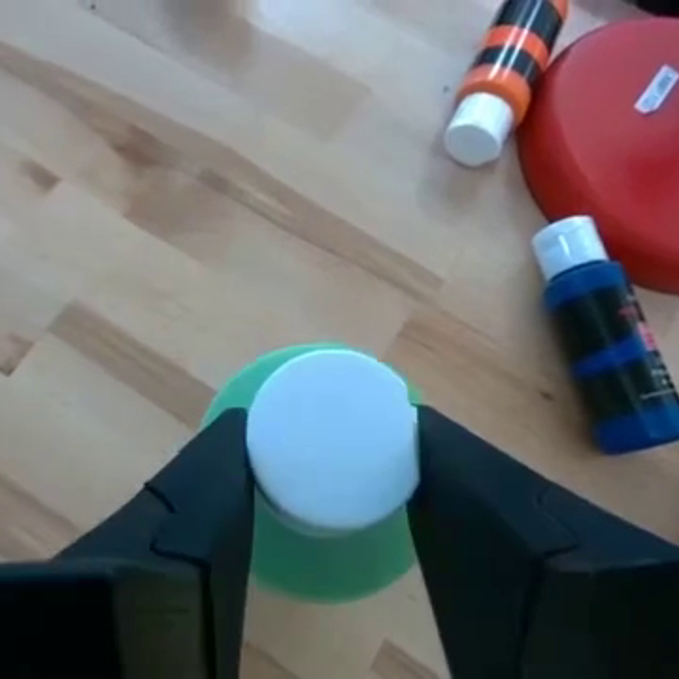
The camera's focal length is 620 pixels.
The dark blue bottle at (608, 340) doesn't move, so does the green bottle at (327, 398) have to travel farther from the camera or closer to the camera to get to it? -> farther
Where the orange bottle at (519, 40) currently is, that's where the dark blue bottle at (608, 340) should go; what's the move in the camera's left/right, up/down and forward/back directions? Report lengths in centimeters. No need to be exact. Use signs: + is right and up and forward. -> -2, +14, +5
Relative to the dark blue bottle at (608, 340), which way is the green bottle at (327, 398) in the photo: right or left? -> left
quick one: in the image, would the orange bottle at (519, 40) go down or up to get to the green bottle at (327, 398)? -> down
